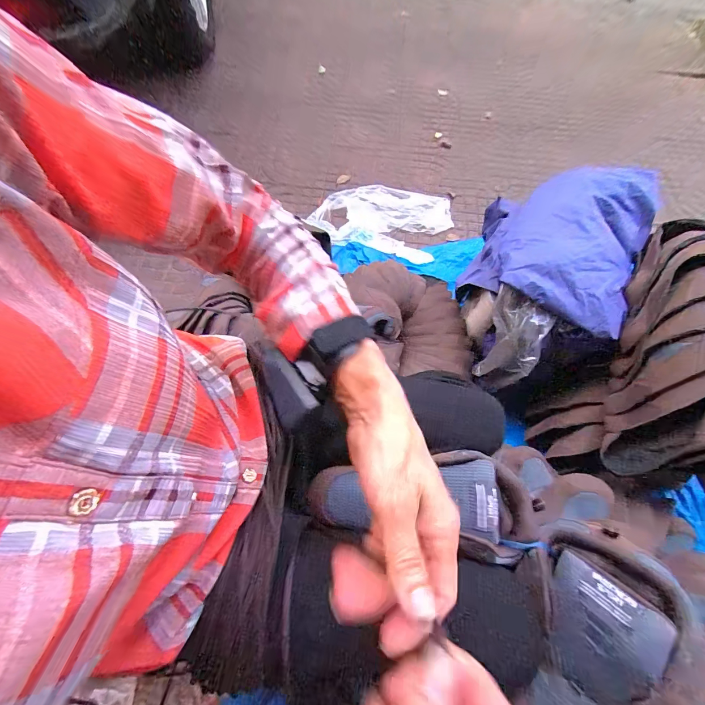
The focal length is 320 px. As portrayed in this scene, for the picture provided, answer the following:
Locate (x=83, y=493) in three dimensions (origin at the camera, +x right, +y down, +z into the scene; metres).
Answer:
(-0.129, 0.068, 0.154)

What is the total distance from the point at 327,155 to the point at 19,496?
1.343 meters

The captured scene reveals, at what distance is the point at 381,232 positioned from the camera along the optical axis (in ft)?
3.557

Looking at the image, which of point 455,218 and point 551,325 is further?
point 455,218

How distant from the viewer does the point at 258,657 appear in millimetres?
266

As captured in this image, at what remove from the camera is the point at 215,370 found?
1.144 ft

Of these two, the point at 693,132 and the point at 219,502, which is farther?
the point at 693,132

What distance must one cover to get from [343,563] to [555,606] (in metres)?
0.251

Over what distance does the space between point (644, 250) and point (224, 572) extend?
869 mm

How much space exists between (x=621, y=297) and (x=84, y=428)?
75.5 cm

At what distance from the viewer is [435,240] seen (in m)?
1.084

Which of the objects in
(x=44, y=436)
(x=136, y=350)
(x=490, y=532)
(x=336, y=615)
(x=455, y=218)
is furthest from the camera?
(x=455, y=218)

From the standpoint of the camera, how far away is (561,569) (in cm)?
31.0

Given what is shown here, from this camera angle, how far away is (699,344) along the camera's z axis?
1.641ft

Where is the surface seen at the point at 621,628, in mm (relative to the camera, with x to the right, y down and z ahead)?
(222, 227, 266)

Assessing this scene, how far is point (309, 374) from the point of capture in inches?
9.82

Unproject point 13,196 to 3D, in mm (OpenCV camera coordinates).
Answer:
(-131, -60, 124)

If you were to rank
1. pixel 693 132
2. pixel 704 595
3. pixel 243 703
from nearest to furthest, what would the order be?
pixel 243 703 < pixel 704 595 < pixel 693 132

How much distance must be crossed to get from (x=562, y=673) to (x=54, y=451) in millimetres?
445

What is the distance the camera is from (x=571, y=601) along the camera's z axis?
0.296 metres

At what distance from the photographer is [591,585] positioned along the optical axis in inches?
11.45

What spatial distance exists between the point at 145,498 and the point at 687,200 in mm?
2147

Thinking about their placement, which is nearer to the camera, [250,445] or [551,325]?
[250,445]
